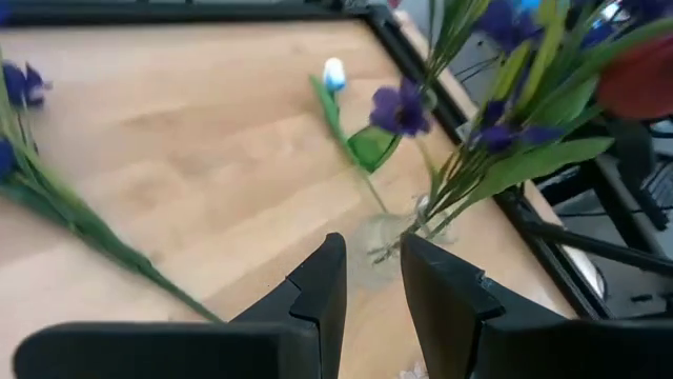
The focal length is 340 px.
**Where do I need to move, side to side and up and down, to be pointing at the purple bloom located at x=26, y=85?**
left by 28.3 cm and up by 4.3 cm

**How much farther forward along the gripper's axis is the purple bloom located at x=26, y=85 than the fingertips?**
approx. 20.9 cm

